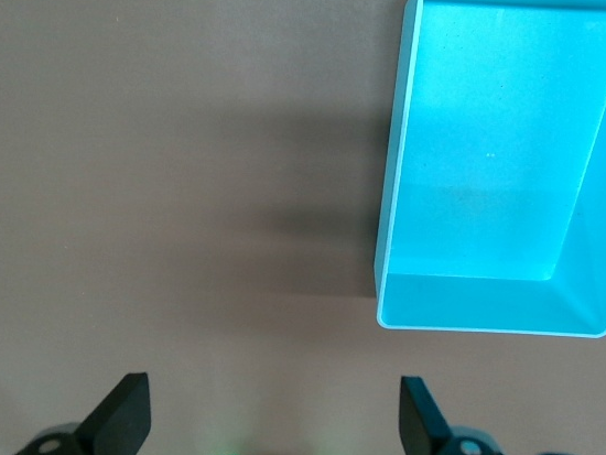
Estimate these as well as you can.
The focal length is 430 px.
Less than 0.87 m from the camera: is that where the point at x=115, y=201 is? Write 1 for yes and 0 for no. 1
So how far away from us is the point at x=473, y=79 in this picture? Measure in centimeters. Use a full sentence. The camera sees the point at x=473, y=79 at a depth of 43.4 cm.
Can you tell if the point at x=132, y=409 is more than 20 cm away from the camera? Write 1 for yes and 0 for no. 0
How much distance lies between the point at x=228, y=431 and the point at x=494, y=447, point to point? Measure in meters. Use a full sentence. The segment joining the point at x=228, y=431 and the point at x=494, y=447 has a length of 0.596 m.
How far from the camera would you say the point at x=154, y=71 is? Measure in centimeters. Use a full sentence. The depth of the point at x=154, y=71 is 43.6 cm.
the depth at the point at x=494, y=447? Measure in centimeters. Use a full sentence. From where the picture was taken, the point at x=494, y=447 is about 10.5 cm away.
